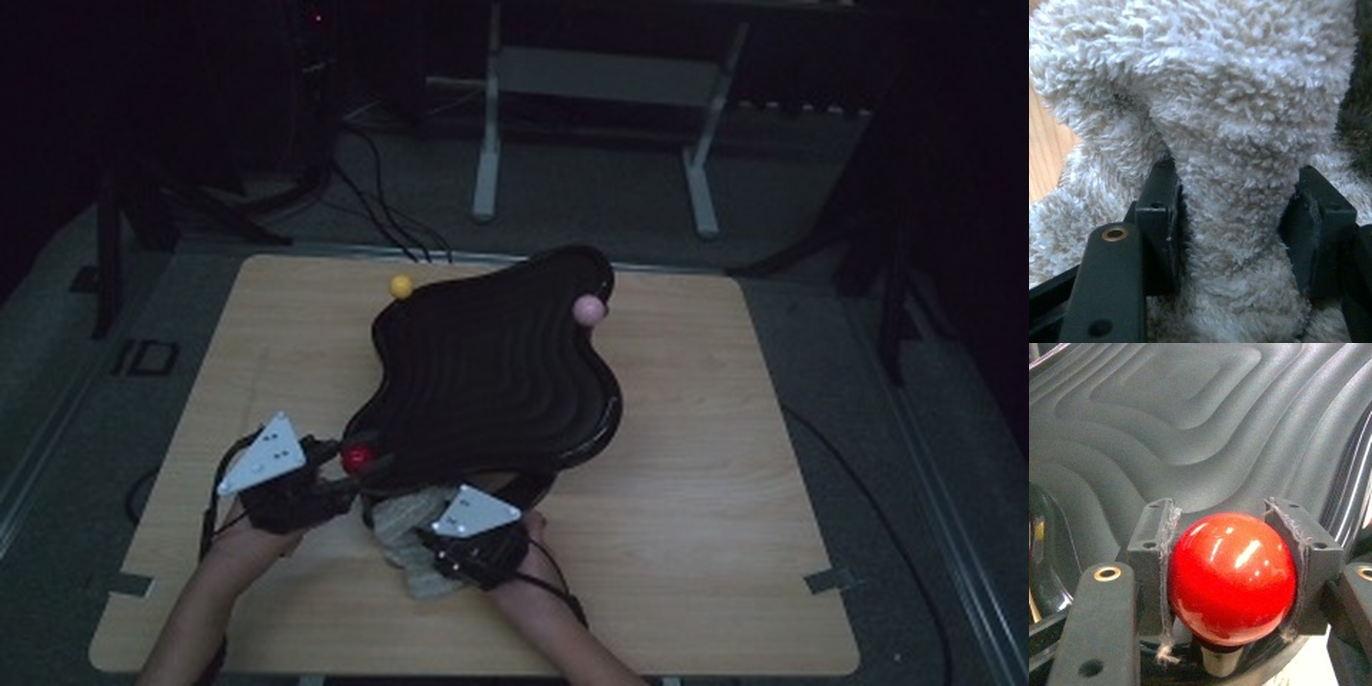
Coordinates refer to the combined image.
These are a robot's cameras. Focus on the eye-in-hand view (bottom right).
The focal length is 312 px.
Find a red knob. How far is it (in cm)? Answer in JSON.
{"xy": [1232, 576], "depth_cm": 7.3}
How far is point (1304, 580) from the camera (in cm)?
7.9
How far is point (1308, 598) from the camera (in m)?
0.08
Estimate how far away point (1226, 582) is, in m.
0.07
